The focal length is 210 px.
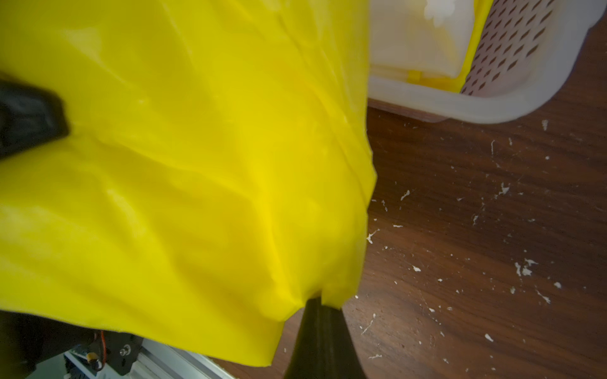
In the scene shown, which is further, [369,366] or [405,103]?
[369,366]

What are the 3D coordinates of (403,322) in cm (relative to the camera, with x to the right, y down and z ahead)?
(9.5, 12.4, 21.3)

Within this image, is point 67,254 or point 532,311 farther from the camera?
point 532,311

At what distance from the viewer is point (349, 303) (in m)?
0.228

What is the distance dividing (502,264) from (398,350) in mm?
124

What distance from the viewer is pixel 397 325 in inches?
8.42

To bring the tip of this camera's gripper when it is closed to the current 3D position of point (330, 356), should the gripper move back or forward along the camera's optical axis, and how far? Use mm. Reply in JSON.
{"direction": "back", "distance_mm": 33}

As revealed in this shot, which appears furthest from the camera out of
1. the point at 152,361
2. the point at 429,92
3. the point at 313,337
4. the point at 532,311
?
the point at 152,361

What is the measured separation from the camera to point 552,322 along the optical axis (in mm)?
182

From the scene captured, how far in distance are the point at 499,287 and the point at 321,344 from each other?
8.56 inches

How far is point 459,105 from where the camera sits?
0.408 feet

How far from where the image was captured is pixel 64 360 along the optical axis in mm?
294

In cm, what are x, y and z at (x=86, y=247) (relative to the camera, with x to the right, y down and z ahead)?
(-8.5, 2.0, 8.1)

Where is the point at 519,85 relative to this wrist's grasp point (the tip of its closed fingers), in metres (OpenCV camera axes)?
(0.117, -0.107, 0.028)

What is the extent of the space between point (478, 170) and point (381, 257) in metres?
0.125

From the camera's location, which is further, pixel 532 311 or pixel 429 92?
pixel 532 311

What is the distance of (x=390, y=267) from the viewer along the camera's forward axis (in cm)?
22.2

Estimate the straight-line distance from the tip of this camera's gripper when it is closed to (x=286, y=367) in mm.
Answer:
197

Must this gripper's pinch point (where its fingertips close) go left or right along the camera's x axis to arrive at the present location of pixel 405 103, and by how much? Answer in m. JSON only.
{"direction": "right", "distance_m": 0.056}

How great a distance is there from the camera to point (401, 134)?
9.20 inches

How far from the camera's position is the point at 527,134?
202 millimetres

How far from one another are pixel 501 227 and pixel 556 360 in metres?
0.108

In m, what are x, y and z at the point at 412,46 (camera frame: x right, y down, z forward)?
(0.073, -0.095, 0.150)

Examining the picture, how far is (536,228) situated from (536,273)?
38 mm

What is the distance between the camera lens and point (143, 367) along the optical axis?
0.945 feet

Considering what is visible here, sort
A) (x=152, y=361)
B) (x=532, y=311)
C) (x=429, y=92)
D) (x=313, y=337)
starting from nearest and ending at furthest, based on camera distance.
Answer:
(x=313, y=337), (x=429, y=92), (x=532, y=311), (x=152, y=361)

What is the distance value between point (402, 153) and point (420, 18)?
115 mm
